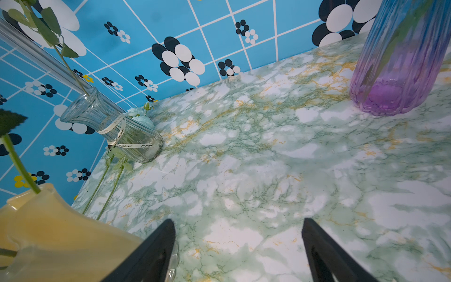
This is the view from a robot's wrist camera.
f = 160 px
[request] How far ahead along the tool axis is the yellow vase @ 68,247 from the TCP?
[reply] ~38 millimetres.
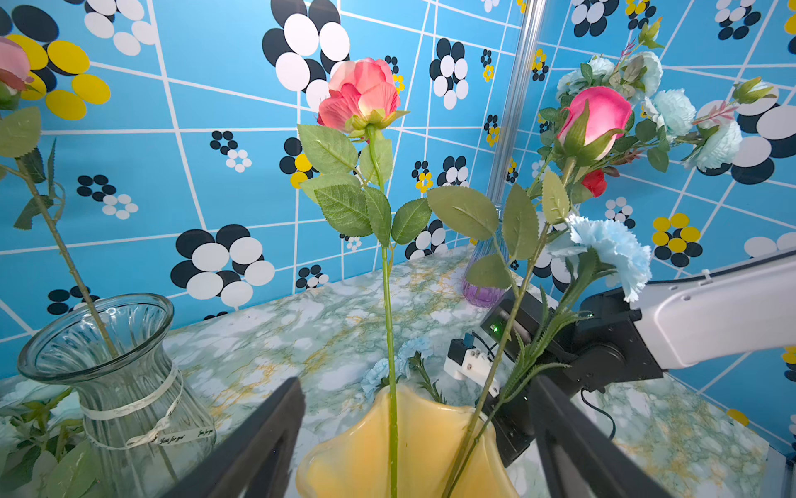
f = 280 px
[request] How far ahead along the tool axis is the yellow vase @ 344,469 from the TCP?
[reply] ~40 millimetres.
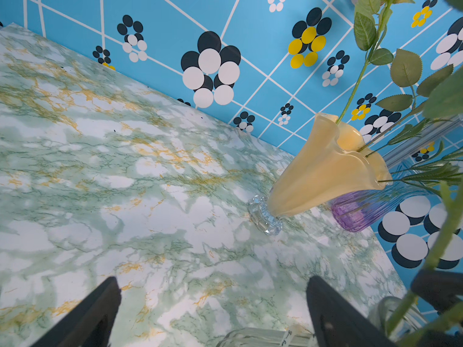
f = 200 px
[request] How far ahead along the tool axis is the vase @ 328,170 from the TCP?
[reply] ~214 millimetres.
